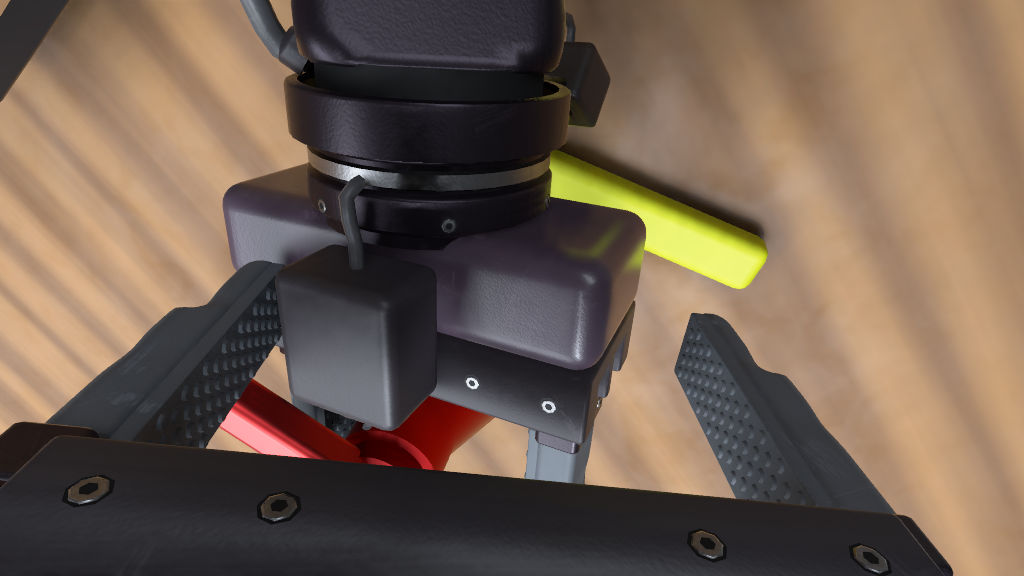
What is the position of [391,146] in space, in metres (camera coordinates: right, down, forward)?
(-0.025, -0.029, 0.119)

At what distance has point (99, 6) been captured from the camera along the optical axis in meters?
0.283

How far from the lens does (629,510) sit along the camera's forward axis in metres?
0.073

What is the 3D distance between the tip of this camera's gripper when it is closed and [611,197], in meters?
0.112

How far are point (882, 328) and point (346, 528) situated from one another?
0.281m

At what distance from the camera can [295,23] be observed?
0.123 m

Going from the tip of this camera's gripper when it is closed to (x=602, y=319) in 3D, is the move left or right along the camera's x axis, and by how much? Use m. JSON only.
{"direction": "right", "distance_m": 0.026}

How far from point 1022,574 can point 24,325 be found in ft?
2.140

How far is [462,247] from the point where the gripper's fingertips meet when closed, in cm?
3.5

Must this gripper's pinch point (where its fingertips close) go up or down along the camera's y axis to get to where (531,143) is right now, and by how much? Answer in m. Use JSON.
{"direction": "up", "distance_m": 0.041}

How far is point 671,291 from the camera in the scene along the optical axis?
287 mm

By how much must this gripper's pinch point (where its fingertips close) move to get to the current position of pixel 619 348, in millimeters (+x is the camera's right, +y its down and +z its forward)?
(38, 9, 6)

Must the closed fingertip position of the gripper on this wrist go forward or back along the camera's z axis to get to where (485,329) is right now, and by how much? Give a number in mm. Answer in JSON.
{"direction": "back", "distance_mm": 25}

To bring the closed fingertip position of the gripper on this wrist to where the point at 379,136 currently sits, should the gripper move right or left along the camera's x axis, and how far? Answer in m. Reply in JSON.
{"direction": "left", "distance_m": 0.020}

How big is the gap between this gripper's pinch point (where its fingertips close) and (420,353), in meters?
0.030

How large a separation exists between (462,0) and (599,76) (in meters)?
0.099

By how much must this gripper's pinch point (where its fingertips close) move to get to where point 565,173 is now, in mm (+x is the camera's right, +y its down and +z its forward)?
(29, -58, 88)

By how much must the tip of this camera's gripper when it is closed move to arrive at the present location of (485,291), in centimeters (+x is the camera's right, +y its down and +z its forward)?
(0.0, -0.8, -2.9)

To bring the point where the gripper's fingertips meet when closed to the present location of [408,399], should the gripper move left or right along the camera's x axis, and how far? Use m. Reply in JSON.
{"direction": "left", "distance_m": 0.018}

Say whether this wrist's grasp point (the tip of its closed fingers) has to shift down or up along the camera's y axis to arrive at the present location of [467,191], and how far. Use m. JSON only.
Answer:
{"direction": "up", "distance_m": 0.030}
